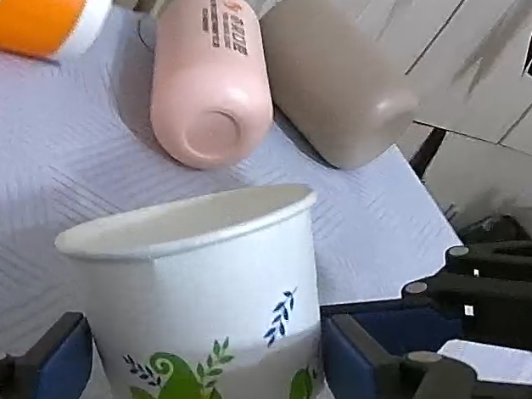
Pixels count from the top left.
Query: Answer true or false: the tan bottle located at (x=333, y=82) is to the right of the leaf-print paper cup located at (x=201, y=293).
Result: true
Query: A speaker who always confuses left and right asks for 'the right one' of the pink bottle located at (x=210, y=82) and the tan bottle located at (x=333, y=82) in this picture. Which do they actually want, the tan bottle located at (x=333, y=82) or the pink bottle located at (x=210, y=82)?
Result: the pink bottle
